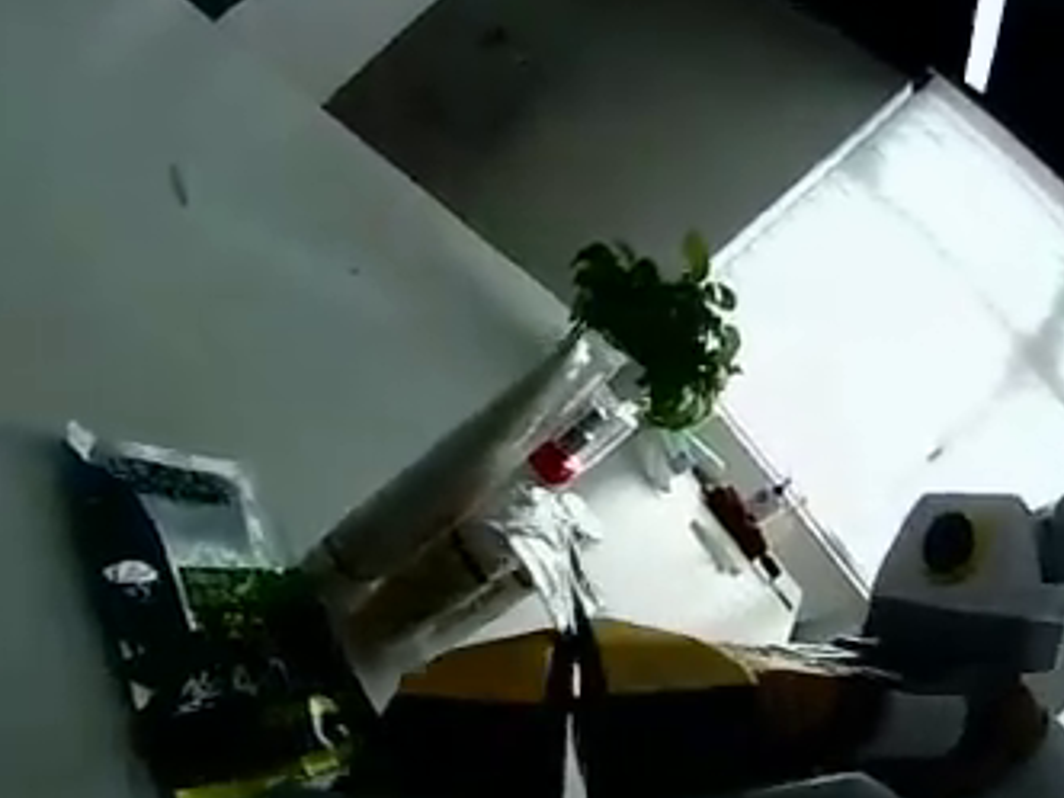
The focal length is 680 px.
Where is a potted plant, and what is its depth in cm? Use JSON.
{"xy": [677, 338], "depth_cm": 117.5}
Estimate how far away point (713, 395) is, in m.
1.229
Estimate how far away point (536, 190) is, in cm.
310.1
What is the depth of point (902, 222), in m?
2.609
